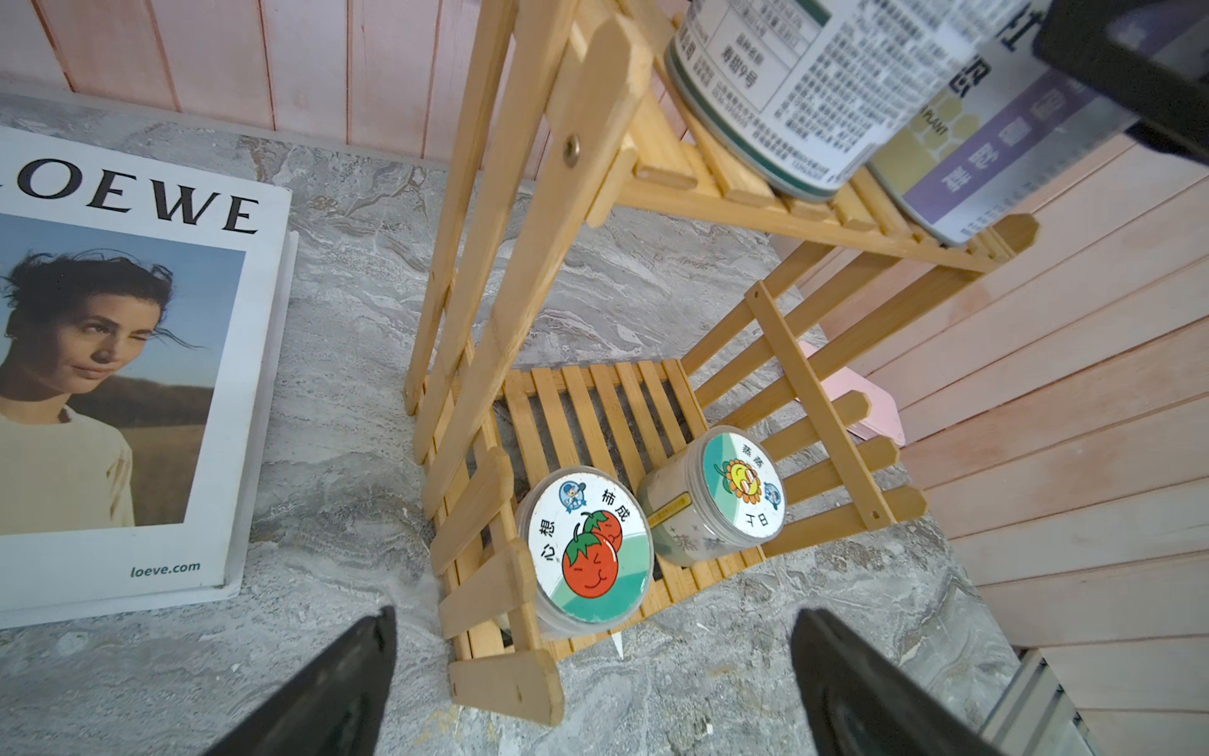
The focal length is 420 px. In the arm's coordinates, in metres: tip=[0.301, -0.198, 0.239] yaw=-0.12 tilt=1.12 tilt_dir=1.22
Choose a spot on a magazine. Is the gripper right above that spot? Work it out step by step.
Magazine: pixel (148, 250)
Going straight down, the gripper lands at: (438, 672)
Gap right in the picture: about -0.223 m
Gap up in the picture: about 0.203 m
Picture right, in the arm's axes = (cos(yaw), sin(yaw)) = (cos(-0.12), sin(-0.12)) = (0.993, -0.120)
Picture up, in the arm's axes = (-sin(yaw), cos(yaw)) = (0.120, 0.993)
Move = gap right * picture right + gap up * picture up = -0.223 * (0.993, -0.120) + 0.203 * (0.120, 0.993) = (-0.197, 0.228) m
Goal = tip + move = (0.301, -0.198) + (-0.197, 0.228) = (0.104, 0.030) m
Length of the move = sqrt((-0.197)^2 + 0.228^2) = 0.301 m
Lined up (within 0.02 m)? 0.301 >= 0.02, so no
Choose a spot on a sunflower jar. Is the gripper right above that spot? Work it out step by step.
Sunflower jar: pixel (711, 499)
Going straight down, the gripper lands at: (438, 672)
Gap right in the picture: about 0.145 m
Gap up in the picture: about 0.090 m
Picture right, in the arm's axes = (cos(yaw), sin(yaw)) = (cos(-0.12), sin(-0.12)) = (0.993, -0.120)
Picture up, in the arm's axes = (-sin(yaw), cos(yaw)) = (0.120, 0.993)
Move = gap right * picture right + gap up * picture up = 0.145 * (0.993, -0.120) + 0.090 * (0.120, 0.993) = (0.155, 0.072) m
Goal = tip + move = (0.301, -0.198) + (0.155, 0.072) = (0.456, -0.126) m
Length of the move = sqrt(0.155^2 + 0.072^2) = 0.171 m
Lined up (within 0.02 m)? 0.171 >= 0.02, so no
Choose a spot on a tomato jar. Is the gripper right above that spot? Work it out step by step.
Tomato jar: pixel (581, 523)
Going straight down, the gripper lands at: (438, 672)
Gap right in the picture: about 0.049 m
Gap up in the picture: about 0.062 m
Picture right, in the arm's axes = (cos(yaw), sin(yaw)) = (cos(-0.12), sin(-0.12)) = (0.993, -0.120)
Picture up, in the arm's axes = (-sin(yaw), cos(yaw)) = (0.120, 0.993)
Move = gap right * picture right + gap up * picture up = 0.049 * (0.993, -0.120) + 0.062 * (0.120, 0.993) = (0.056, 0.056) m
Goal = tip + move = (0.301, -0.198) + (0.056, 0.056) = (0.357, -0.142) m
Length of the move = sqrt(0.056^2 + 0.056^2) = 0.079 m
Lined up (within 0.02 m)? 0.079 >= 0.02, so no
